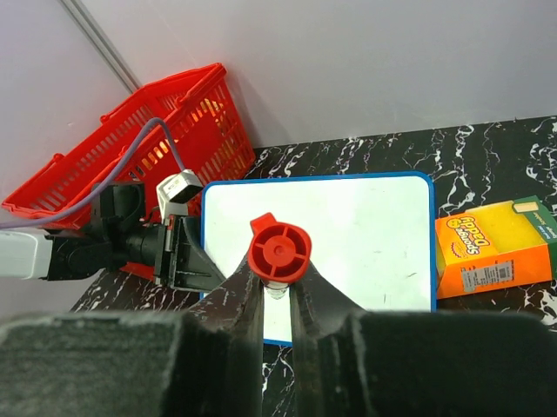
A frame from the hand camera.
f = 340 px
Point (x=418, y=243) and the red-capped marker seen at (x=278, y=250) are 292 mm apart.
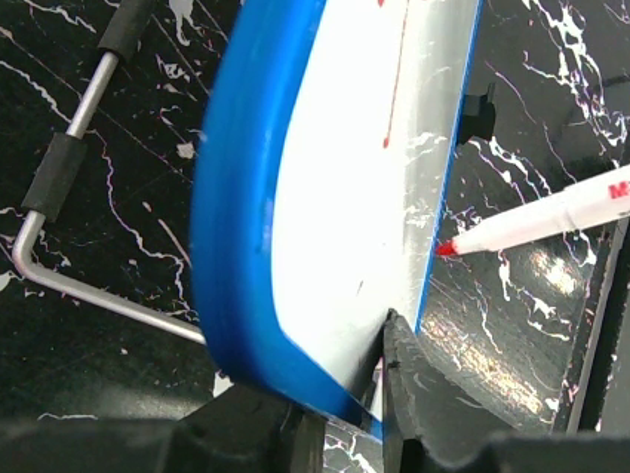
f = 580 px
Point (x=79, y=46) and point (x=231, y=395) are 154 mm apart.
